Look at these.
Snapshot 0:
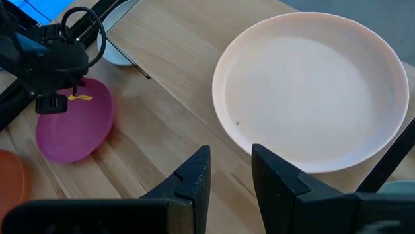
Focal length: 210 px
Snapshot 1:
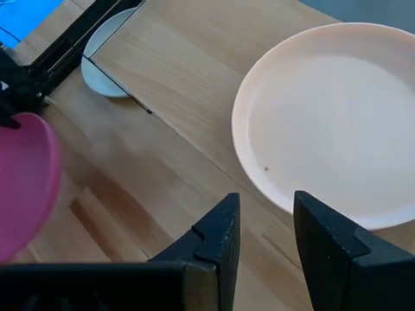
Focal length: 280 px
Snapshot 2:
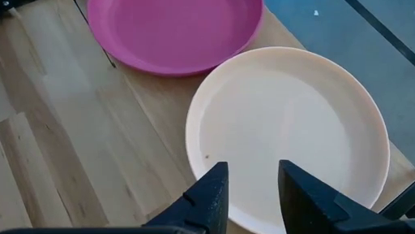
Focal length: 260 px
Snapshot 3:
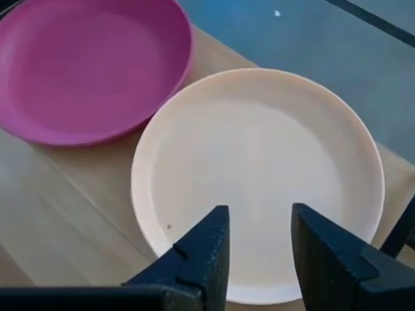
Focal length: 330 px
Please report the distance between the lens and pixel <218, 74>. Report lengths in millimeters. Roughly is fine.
279 mm.

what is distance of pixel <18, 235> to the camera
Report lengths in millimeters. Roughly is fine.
416 mm.

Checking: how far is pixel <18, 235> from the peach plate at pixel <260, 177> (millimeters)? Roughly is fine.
326 mm.

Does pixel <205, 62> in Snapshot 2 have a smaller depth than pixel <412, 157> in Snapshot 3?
Yes.

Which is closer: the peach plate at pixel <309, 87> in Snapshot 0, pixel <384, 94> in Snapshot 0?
Pixel <384, 94> in Snapshot 0.

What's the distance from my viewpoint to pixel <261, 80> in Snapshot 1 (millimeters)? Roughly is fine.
257 mm.

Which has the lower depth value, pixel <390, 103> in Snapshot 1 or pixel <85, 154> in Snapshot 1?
Pixel <390, 103> in Snapshot 1.

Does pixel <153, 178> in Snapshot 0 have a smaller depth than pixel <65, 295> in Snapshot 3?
No.

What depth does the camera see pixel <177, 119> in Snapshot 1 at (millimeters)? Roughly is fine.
299 mm.

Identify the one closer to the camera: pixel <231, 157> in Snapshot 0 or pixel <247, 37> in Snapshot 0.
Pixel <247, 37> in Snapshot 0.

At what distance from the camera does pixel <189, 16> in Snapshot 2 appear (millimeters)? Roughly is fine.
319 mm.

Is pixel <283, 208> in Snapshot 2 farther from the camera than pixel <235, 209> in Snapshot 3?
No.

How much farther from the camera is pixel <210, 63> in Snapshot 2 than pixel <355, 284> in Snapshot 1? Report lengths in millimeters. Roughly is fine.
228 mm.

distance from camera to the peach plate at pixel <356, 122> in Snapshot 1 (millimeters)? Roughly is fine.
236 mm.

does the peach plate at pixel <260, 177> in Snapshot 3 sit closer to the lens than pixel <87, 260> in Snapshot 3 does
Yes.

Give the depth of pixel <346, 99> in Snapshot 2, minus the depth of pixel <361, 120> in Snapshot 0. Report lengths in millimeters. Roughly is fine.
37 mm.

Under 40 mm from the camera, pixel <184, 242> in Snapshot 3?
No.

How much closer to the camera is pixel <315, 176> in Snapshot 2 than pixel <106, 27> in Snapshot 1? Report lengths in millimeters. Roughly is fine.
334 mm.

